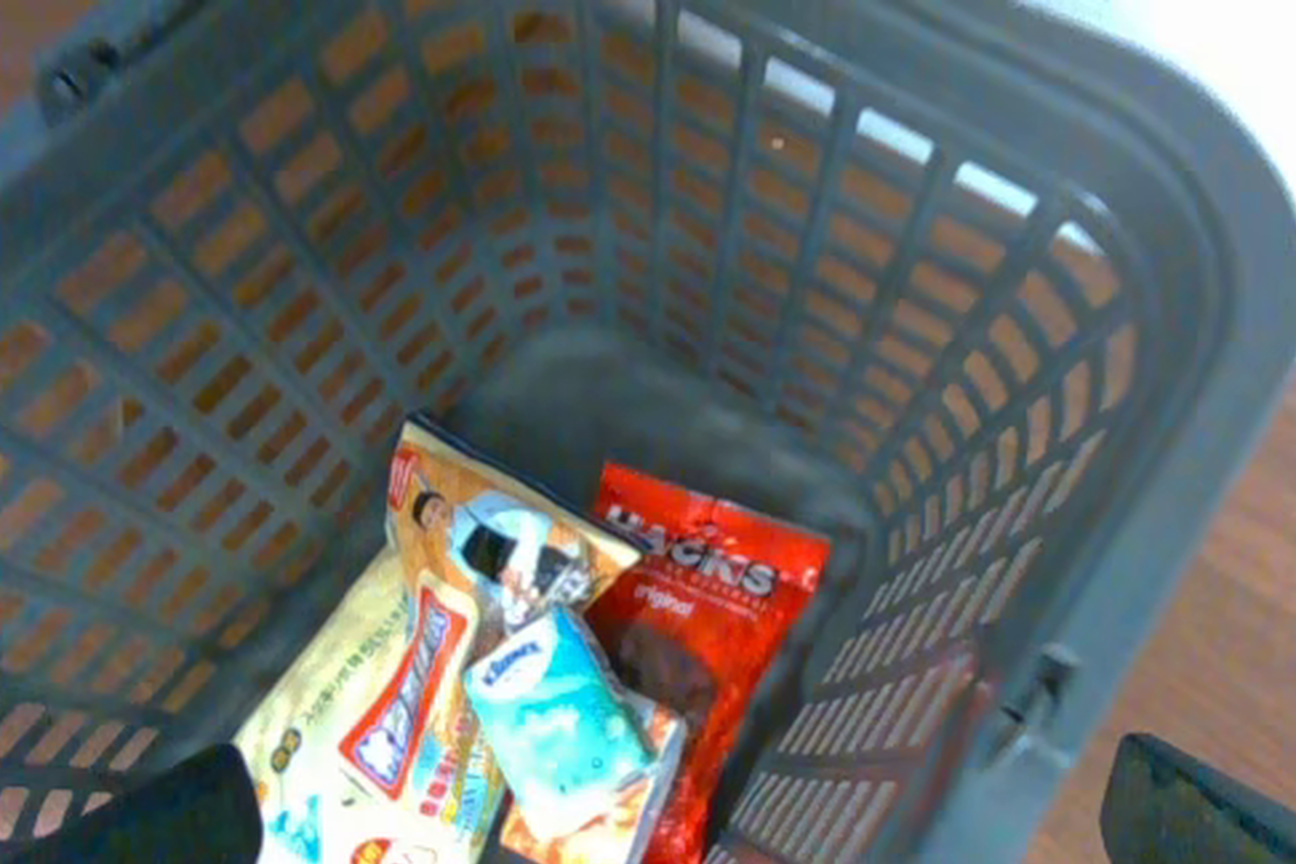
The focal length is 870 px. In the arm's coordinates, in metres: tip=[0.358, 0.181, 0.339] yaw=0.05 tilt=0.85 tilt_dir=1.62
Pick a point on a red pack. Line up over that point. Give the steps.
Red pack: at (694, 617)
Spot straight below the gripper: (682, 825)
Error right in the picture ≈ 0.004 m
Error up in the picture ≈ 0.087 m
Picture right, in the arm's axes = (cos(yaw), sin(yaw)) = (cos(0.05), sin(0.05)) = (0.999, 0.050)
Picture up, in the arm's axes = (-sin(yaw), cos(yaw)) = (-0.050, 0.999)
Move = error right × picture right + error up × picture up = 0.004 × (0.999, 0.050) + 0.087 × (-0.050, 0.999) = (0.000, 0.087) m
New position = tip + move = (0.358, 0.181) + (0.000, 0.087) = (0.358, 0.268) m
Distance to move = √(0.000² + 0.087²) = 0.087 m
Lined up to begin with (within 0.02 m)? 0.087 ≥ 0.02, so no
